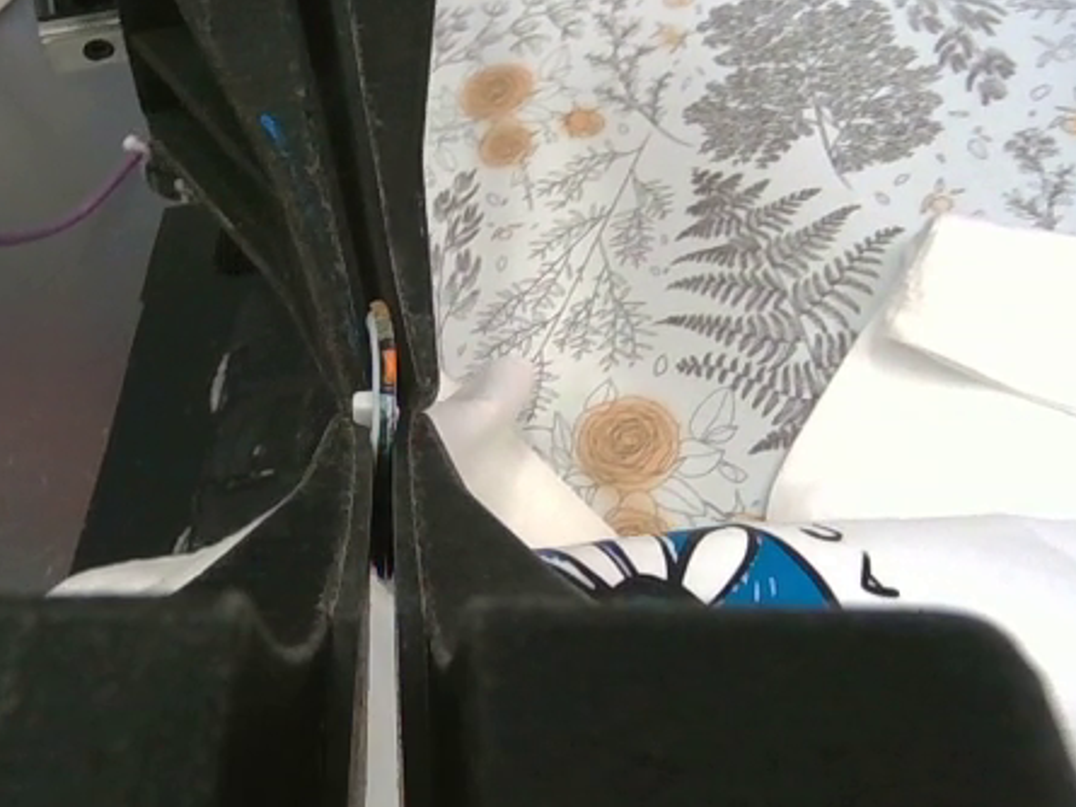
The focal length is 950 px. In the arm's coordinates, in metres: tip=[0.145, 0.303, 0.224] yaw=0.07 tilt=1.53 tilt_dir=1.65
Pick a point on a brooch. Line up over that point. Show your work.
Brooch: at (378, 373)
Spot straight below the gripper: (589, 744)
Error right in the picture ≈ 0.001 m
Error up in the picture ≈ 0.008 m
Picture right, in the arm's axes = (cos(yaw), sin(yaw)) = (cos(0.07), sin(0.07)) = (0.998, 0.070)
Picture up, in the arm's axes = (-sin(yaw), cos(yaw)) = (-0.070, 0.998)
Move = error right · picture right + error up · picture up = 0.001 · (0.998, 0.070) + 0.008 · (-0.070, 0.998) = (0.000, 0.008) m
New position = tip + move = (0.145, 0.303) + (0.000, 0.008) = (0.145, 0.311) m
Length of the move = √(0.000² + 0.008²) = 0.008 m
Lined up before the move (within 0.02 m)? 0.008 < 0.02, so yes
